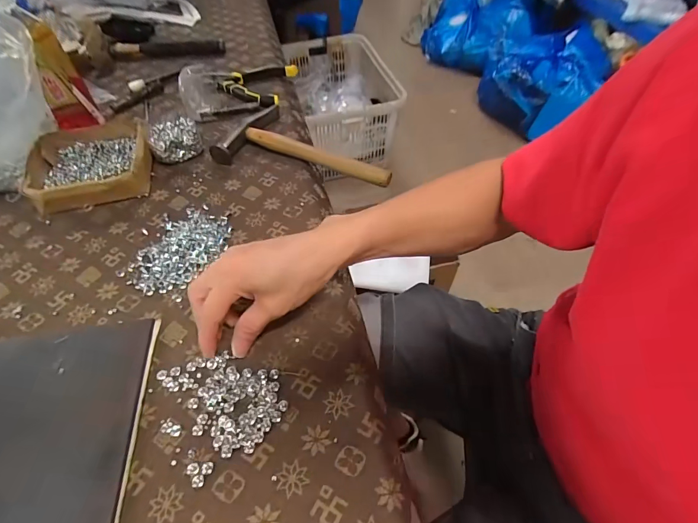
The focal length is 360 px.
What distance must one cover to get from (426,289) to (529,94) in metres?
1.513

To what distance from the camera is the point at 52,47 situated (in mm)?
457

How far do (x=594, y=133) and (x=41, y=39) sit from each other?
613 millimetres

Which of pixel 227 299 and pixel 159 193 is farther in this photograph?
pixel 159 193

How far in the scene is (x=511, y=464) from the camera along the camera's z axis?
0.388 m

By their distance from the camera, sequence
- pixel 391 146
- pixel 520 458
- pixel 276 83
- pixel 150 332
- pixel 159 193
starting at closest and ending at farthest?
pixel 150 332 → pixel 520 458 → pixel 159 193 → pixel 276 83 → pixel 391 146

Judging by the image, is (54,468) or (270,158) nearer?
(54,468)

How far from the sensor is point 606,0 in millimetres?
1729

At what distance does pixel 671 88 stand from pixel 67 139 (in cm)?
65.1

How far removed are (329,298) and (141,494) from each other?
0.715 ft

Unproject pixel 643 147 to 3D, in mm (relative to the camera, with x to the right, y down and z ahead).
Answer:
(166, -64, 202)

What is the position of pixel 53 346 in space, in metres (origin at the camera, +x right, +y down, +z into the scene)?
(-0.279, 0.080, 0.339)

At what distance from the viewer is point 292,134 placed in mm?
549

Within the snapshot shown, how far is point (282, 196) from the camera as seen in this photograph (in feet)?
1.518

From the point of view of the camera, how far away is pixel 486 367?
45.7 cm

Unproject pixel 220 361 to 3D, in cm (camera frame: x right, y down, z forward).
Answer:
(-11.9, 9.3, 33.2)

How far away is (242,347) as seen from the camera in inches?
12.86

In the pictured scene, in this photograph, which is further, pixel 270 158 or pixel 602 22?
pixel 602 22

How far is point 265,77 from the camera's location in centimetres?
62.7

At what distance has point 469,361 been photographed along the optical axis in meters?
0.461

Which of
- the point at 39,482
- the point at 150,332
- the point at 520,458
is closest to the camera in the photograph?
the point at 39,482

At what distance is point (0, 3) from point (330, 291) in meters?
0.519
